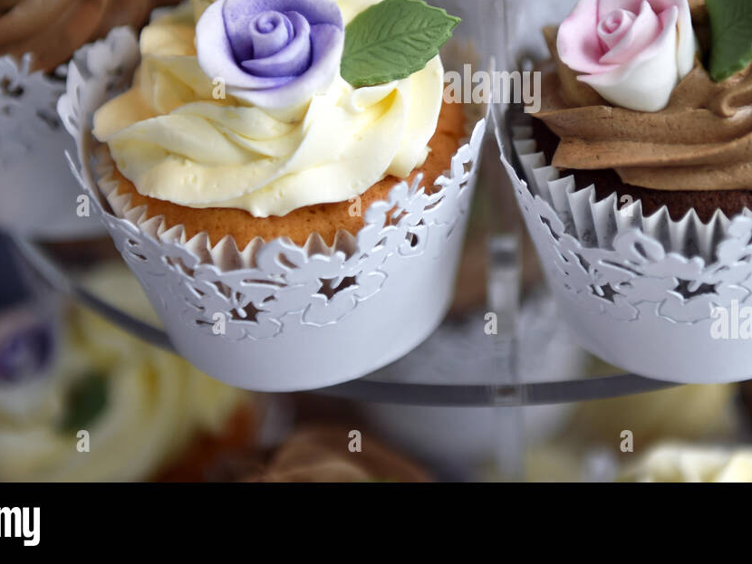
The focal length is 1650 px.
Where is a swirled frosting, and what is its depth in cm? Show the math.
Location: (252, 136)
Edge pixels: (94, 127), (440, 96)
Size in pixels = sqrt((440 - 94)^2 + (127 - 96)^2) = 347 px
Actual size ≈ 6.5 cm
Distance from the camera = focal length * actual size / size in pixels = 1650 * 6.5 / 347 = 30.9 cm
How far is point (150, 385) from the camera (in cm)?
42.8
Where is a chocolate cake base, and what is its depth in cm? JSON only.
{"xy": [708, 198], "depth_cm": 30.6}
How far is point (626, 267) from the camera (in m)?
0.311
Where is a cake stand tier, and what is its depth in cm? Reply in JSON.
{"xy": [443, 391], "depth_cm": 34.6}
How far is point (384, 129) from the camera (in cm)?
30.9
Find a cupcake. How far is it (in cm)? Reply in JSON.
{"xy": [707, 166], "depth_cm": 30.7}
